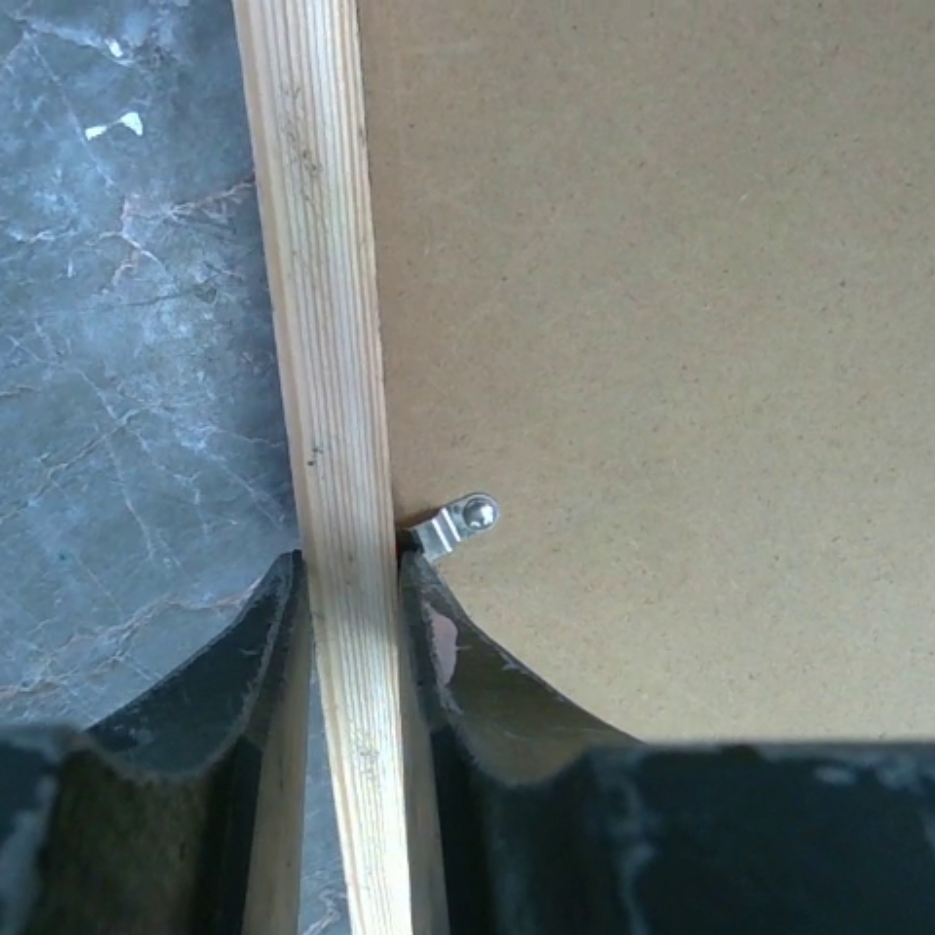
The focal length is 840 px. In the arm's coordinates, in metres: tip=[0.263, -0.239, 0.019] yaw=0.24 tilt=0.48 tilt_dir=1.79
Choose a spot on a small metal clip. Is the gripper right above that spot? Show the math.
Small metal clip: at (470, 515)
Spot straight below the gripper: (355, 543)
Offset right in the picture ≈ 0.022 m
Offset up in the picture ≈ 0.006 m
Picture right, in the arm's axes = (cos(yaw), sin(yaw)) = (cos(0.24), sin(0.24)) = (0.971, 0.238)
Picture up, in the arm's axes = (-sin(yaw), cos(yaw)) = (-0.238, 0.971)
Move = offset right × picture right + offset up × picture up = 0.022 × (0.971, 0.238) + 0.006 × (-0.238, 0.971) = (0.020, 0.011) m
Target = tip + move = (0.263, -0.239) + (0.020, 0.011) = (0.283, -0.228) m
Length of the move = √(0.020² + 0.011²) = 0.023 m
Lined up (within 0.02 m)? 0.023 ≥ 0.02, so no
